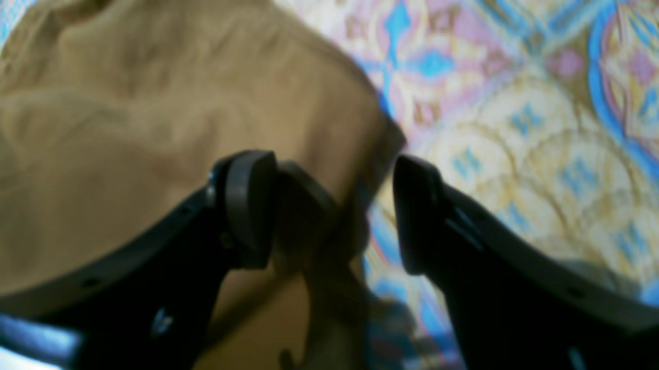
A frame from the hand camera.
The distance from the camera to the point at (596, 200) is 0.10 m.
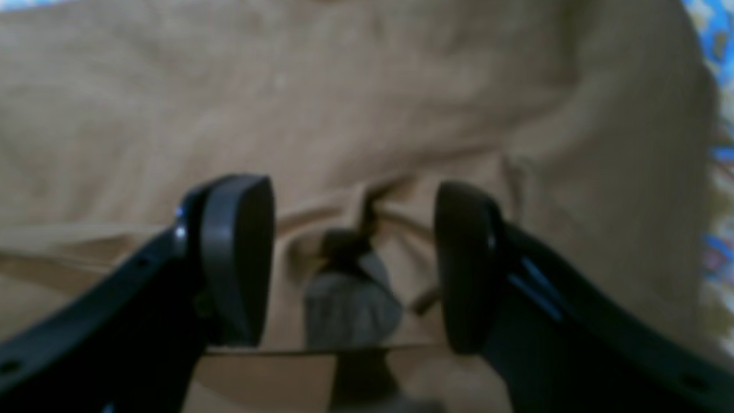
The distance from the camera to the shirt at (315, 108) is 0.21 m.
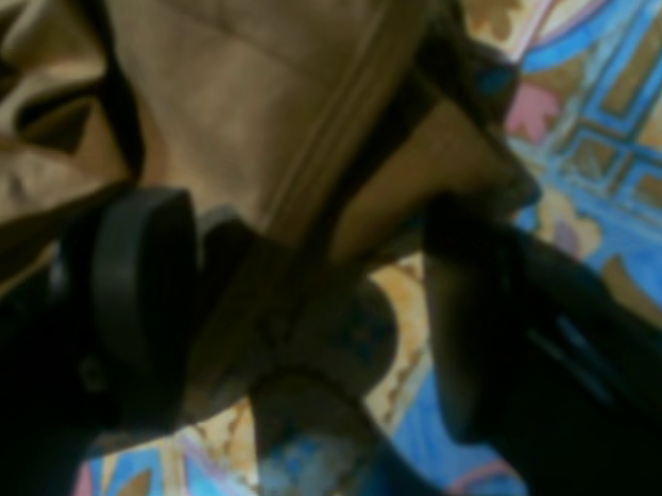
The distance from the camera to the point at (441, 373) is 0.10 m.
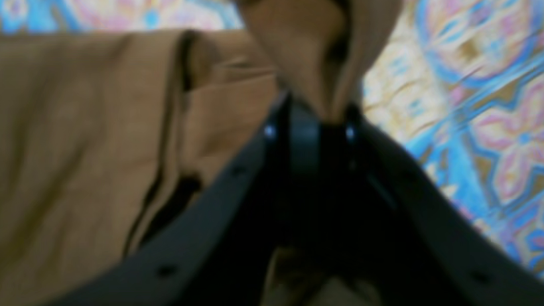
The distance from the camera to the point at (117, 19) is 0.20 m.
